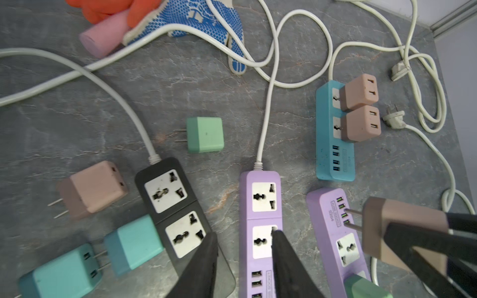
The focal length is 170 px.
[request] Would a hand coming straight in from the right edge of the frame pass the mint-green charger seen at (366, 286)'s horizontal position before reaching the black power strip seen at (154, 170)'s?
[reply] yes
[request] If only the right half of the picture were kept, would the mint-green charger seen at (366, 286) be cropped out?
[reply] no
[request] From the camera's view, does the blue-dotted white glove seen at (206, 20) add to the count of things on the gripper's left side?
[reply] yes
[request] From the camera's view, is it false that the black power strip seen at (154, 170) is to the right of the gripper?
[reply] yes
